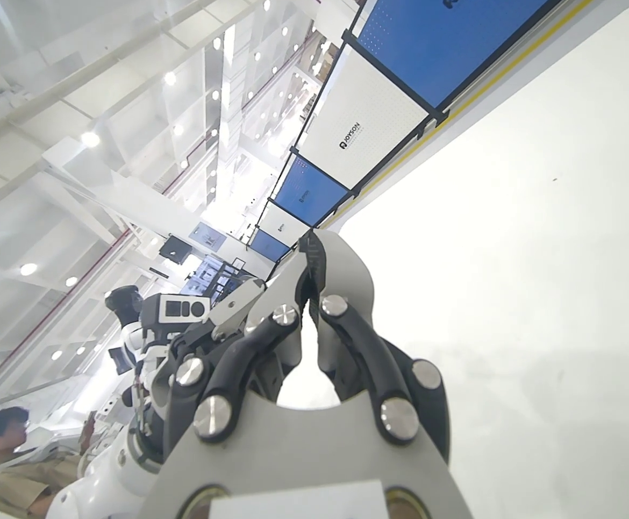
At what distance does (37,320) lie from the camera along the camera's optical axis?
6193 millimetres

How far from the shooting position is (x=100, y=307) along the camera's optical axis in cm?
708.5

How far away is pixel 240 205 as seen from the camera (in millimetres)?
7226

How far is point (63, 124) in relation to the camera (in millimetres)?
4138

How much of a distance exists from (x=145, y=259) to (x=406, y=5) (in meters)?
7.991

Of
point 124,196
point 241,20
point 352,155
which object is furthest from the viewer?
point 241,20

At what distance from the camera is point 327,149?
9.103 ft

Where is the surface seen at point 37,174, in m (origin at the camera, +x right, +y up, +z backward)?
(-5.143, 1.593, -4.401)

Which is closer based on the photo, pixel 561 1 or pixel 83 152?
pixel 561 1

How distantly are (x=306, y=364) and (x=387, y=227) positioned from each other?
312 millimetres

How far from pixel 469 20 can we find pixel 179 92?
6.834m

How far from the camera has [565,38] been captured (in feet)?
4.006

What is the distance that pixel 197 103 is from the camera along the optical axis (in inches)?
260.93

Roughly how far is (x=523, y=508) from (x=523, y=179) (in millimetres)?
277

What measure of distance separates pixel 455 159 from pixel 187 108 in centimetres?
812.0

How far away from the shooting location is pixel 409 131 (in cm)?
228.4

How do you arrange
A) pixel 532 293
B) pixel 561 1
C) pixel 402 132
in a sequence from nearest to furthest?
1. pixel 532 293
2. pixel 561 1
3. pixel 402 132

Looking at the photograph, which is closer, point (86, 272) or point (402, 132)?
point (402, 132)

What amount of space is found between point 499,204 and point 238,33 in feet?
28.426

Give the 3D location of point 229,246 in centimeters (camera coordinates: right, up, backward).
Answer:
(-181.7, 30.5, -532.7)

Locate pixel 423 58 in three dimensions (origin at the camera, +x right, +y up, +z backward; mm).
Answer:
(847, 1547, -1797)

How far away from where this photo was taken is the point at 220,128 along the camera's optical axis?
23.835 ft
